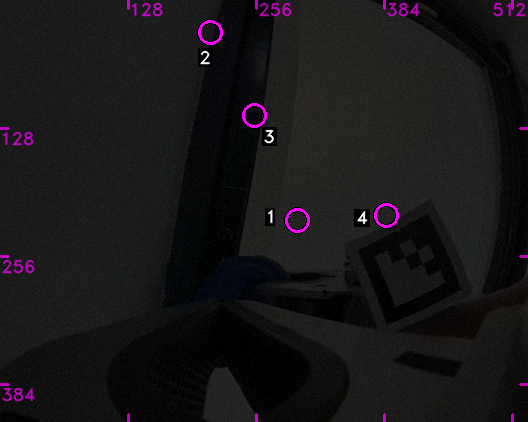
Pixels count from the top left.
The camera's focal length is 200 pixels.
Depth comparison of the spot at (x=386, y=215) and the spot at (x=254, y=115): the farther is the spot at (x=386, y=215).
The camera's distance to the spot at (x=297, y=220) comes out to 34.1 cm.
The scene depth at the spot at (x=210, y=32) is 18.6 cm.
